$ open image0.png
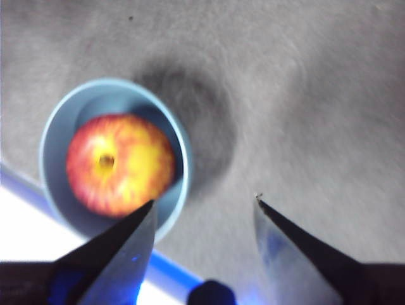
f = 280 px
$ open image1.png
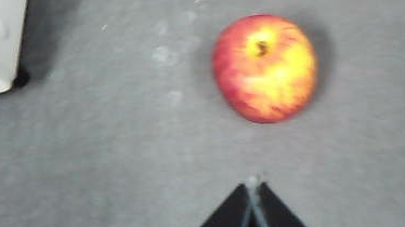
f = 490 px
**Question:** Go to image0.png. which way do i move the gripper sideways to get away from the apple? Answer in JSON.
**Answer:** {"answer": "right"}

